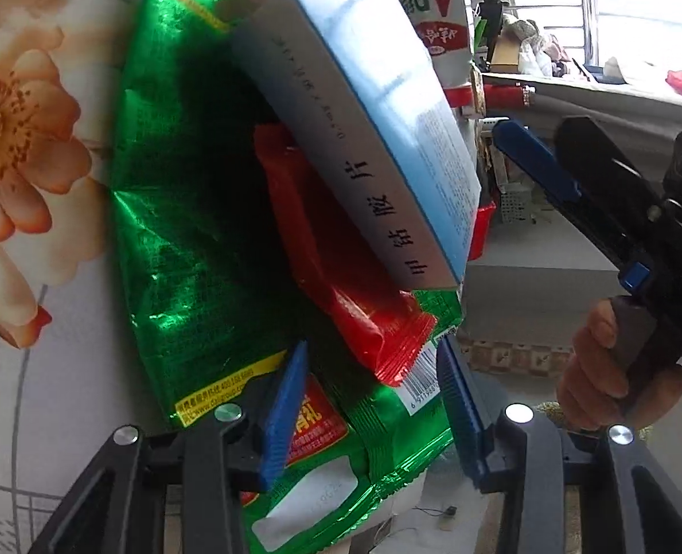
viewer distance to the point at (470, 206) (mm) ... 155
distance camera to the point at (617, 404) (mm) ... 140
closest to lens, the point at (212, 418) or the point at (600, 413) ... point at (212, 418)
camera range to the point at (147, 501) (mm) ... 58
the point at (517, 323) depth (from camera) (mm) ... 1738
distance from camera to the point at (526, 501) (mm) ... 48
